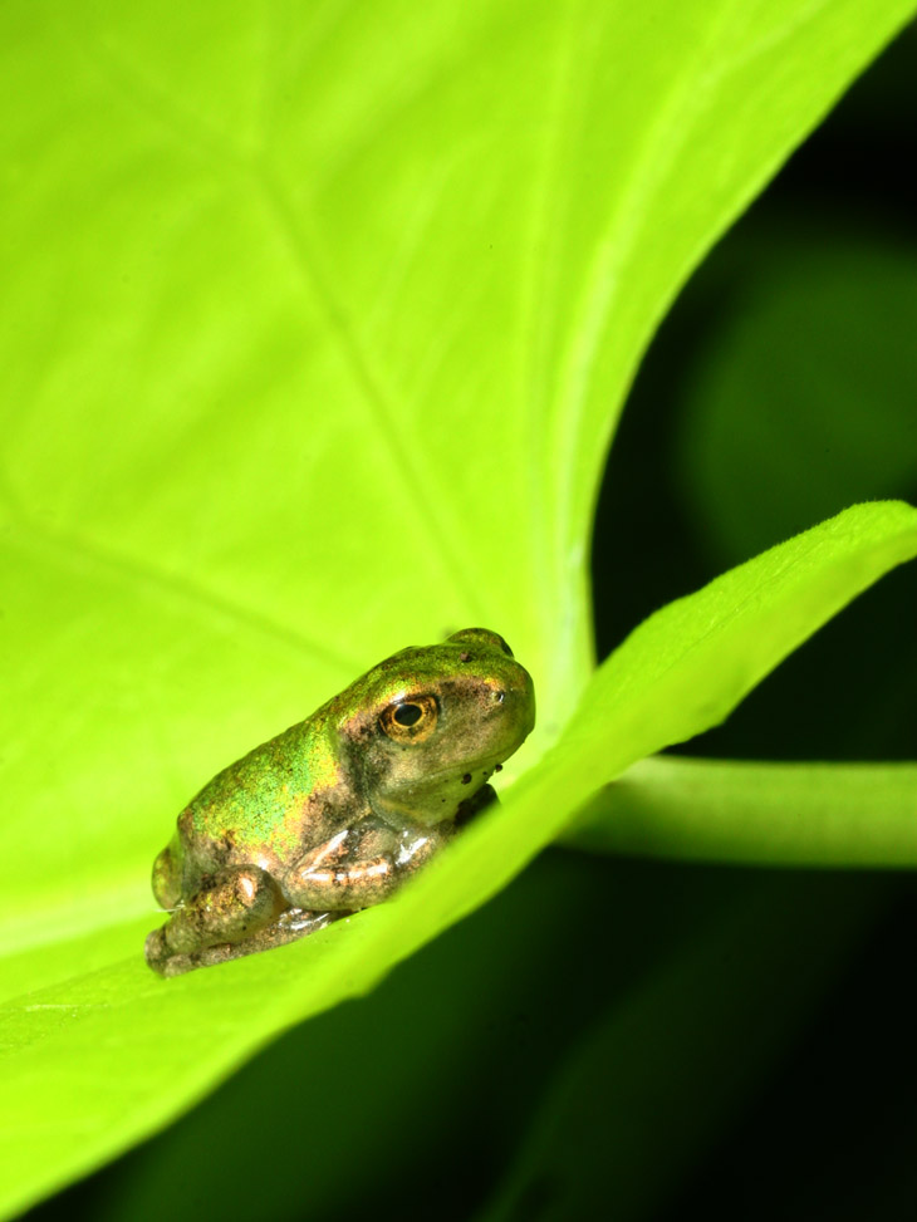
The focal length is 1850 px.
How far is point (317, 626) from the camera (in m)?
0.071
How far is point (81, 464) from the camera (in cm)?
7.3
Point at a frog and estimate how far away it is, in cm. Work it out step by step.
Pixel: (341, 801)
Endpoints: (145, 952), (521, 666)
Span in pixels = √((521 − 145)² + (952 − 666)²) = 472 px
Physical span ≈ 1.7 cm
Depth = focal length × physical span / span in pixels = 1850 × 1.7 / 472 = 6.7 cm
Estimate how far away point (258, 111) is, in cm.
7.0
